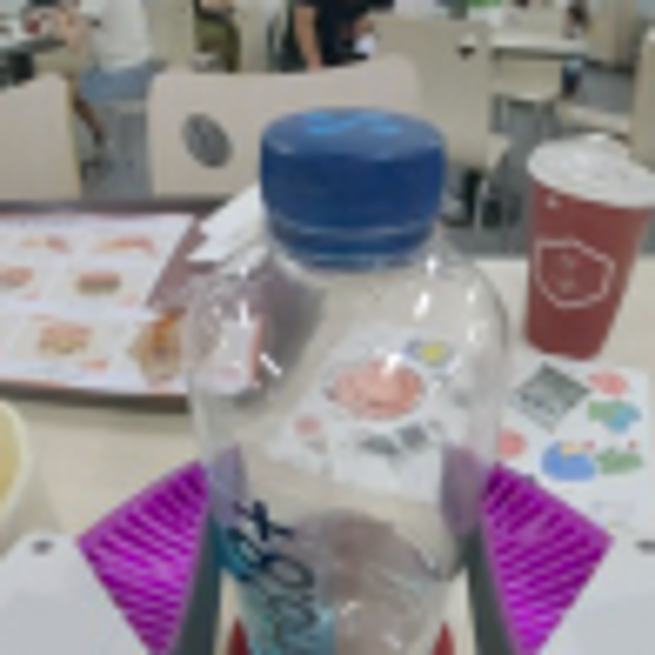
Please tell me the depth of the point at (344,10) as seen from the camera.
223.9 cm
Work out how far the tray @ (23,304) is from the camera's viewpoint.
41.4 cm
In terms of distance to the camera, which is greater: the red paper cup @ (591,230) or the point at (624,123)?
the point at (624,123)
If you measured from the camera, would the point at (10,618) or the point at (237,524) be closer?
the point at (10,618)
